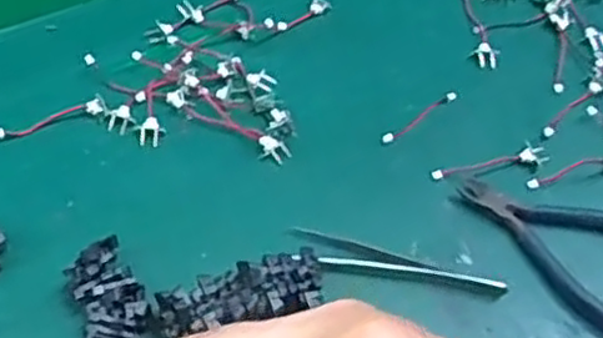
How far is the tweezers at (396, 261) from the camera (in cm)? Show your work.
Edges: (291, 234), (507, 285)
True span across the line of sight ≈ 10.7 cm
Apparent span = √((507 - 291)² + (285 - 234)²) = 222 px
Focal length ≈ 820 px
Depth = focal length · true span / apparent span = 820 · 10.7 / 222 = 39.5 cm
